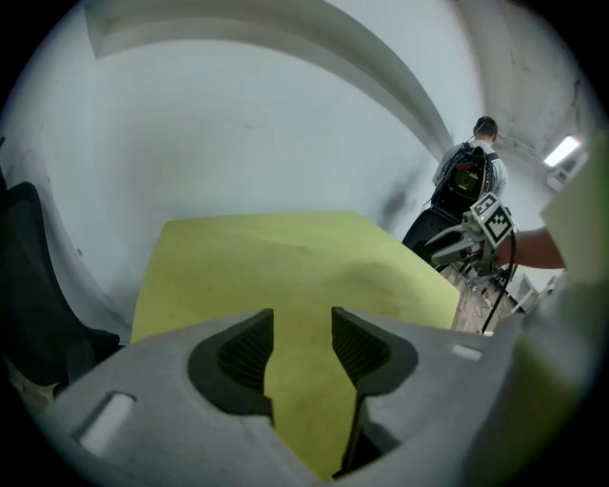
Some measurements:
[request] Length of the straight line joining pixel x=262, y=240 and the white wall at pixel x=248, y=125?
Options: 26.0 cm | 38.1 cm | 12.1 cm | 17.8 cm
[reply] 38.1 cm
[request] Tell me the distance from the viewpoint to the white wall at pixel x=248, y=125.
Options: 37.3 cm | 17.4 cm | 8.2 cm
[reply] 37.3 cm
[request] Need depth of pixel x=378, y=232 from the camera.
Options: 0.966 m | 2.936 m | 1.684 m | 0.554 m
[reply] 0.554 m
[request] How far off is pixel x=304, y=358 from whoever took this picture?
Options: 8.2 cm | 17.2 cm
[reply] 17.2 cm
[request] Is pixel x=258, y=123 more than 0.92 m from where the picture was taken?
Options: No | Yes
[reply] No
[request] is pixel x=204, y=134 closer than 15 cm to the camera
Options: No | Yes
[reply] No
